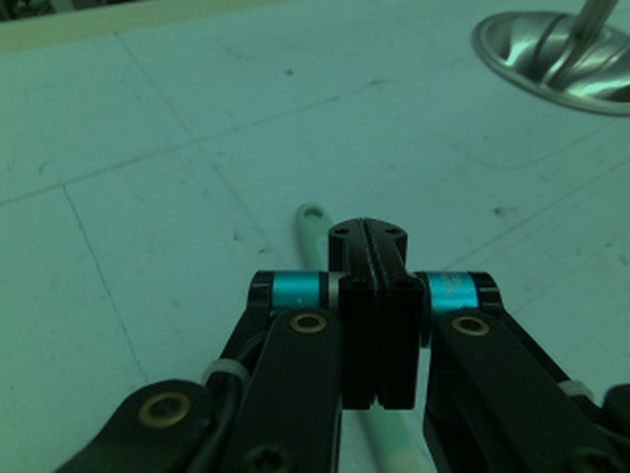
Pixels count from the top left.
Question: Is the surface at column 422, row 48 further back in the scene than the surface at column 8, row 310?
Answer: Yep

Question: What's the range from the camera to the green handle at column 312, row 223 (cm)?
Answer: ~19.1 cm

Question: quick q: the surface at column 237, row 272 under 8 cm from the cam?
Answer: Nope

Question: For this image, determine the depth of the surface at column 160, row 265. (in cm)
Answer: ~17.3 cm

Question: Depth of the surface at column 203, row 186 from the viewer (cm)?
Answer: ~20.2 cm

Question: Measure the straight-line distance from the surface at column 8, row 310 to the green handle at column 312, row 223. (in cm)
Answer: ~11.9 cm

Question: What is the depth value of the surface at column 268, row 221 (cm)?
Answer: ~19.1 cm

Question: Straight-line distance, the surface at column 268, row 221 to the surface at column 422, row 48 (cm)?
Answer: ~20.2 cm

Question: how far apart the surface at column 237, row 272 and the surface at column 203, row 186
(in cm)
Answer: ~5.3 cm

